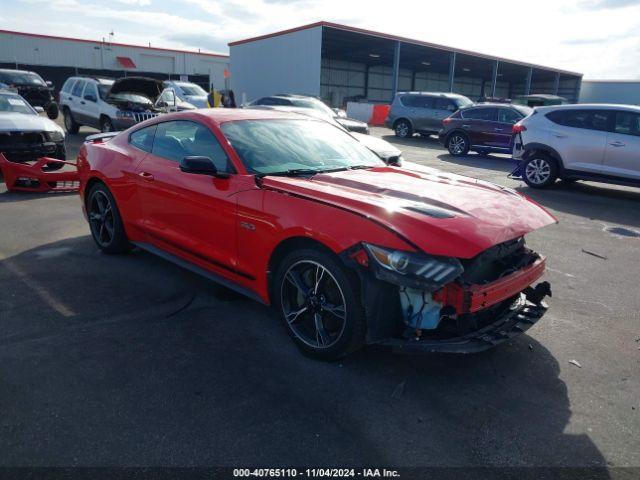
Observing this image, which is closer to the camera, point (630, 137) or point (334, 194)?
point (334, 194)

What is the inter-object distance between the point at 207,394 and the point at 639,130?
30.7 feet

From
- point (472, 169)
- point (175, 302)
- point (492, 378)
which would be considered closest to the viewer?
point (492, 378)

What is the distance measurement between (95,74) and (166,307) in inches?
1956

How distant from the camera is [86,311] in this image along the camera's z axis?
415cm

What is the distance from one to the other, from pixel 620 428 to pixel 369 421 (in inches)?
54.7

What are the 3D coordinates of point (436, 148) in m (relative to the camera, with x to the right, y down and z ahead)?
(4.24, -3.33, 18.58)

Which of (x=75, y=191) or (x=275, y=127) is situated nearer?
(x=275, y=127)

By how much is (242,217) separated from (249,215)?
8 cm

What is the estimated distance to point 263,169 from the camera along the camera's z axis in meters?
3.94

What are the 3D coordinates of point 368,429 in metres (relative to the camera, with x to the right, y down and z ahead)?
(0.26, 1.03, 2.77)

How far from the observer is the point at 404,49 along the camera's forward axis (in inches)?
1531

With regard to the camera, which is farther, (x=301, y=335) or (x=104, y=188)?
(x=104, y=188)

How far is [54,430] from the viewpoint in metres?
2.68

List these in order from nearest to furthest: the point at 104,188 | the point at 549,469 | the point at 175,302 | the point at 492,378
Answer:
the point at 549,469 < the point at 492,378 < the point at 175,302 < the point at 104,188

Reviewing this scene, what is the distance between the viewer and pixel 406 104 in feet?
70.3

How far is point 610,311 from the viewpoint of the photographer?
14.6ft

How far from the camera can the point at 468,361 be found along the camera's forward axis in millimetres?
3516

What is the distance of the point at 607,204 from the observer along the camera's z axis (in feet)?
30.1

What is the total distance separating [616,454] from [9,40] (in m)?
49.9

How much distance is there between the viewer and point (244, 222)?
147 inches

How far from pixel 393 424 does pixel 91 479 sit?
5.04 ft

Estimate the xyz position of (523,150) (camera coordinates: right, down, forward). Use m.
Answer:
(4.23, -1.86, 10.61)
